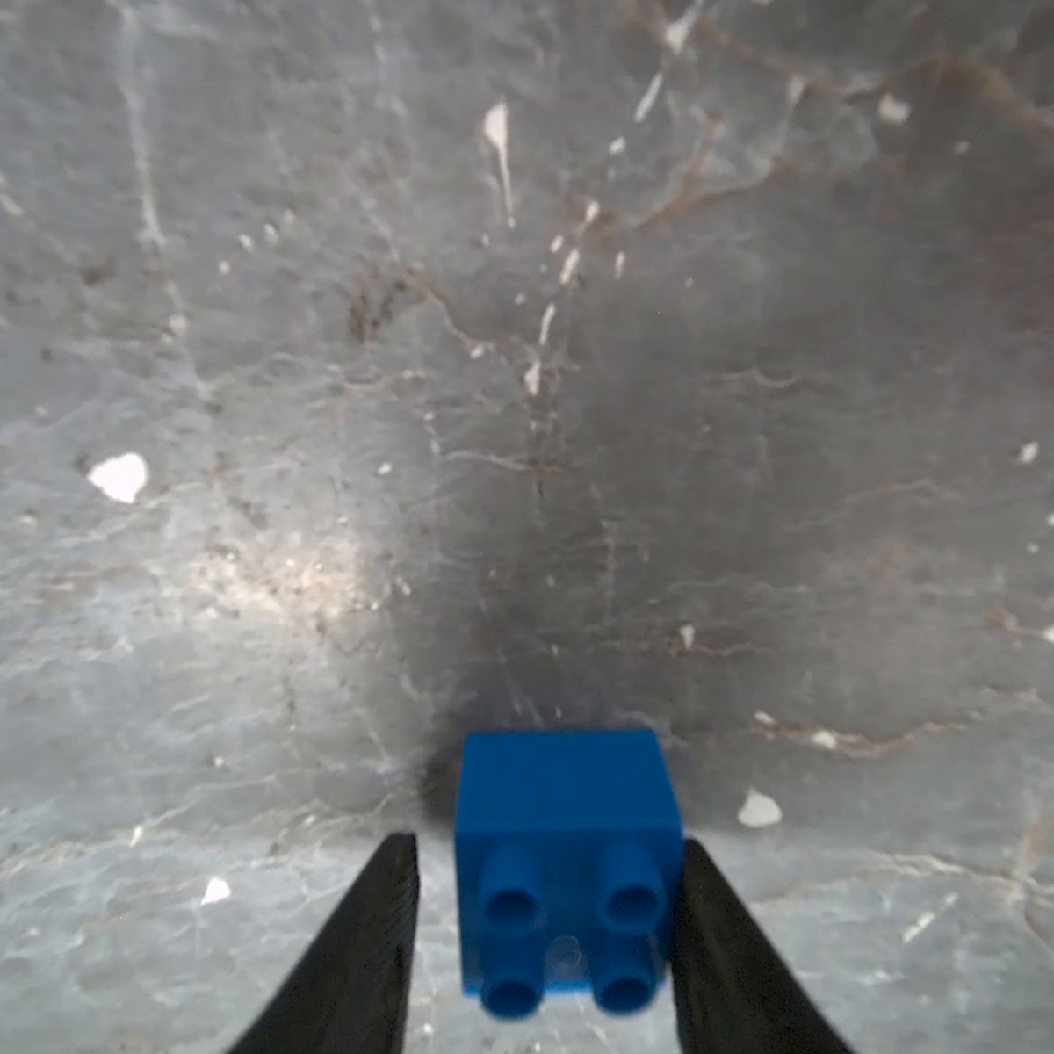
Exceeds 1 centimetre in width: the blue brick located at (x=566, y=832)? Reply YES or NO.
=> YES
